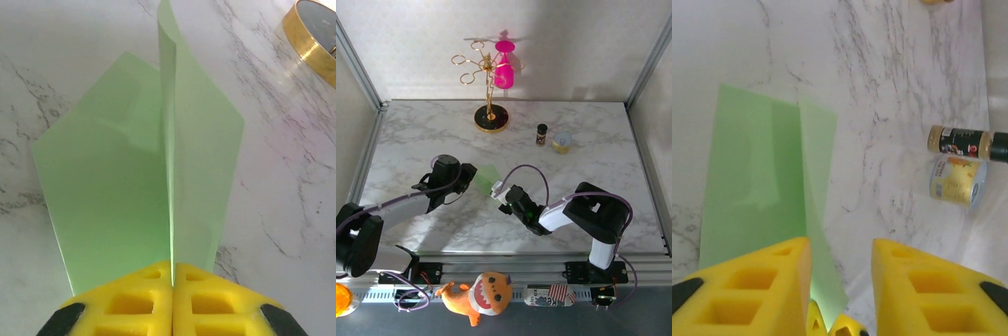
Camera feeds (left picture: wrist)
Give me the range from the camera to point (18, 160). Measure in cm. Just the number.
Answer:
12.1
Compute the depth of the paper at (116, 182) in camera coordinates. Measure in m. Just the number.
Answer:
0.135
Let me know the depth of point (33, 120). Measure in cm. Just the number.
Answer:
13.4
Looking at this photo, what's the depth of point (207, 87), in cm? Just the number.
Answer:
20.3
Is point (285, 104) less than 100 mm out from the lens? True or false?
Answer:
False
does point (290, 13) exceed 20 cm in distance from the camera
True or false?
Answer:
True
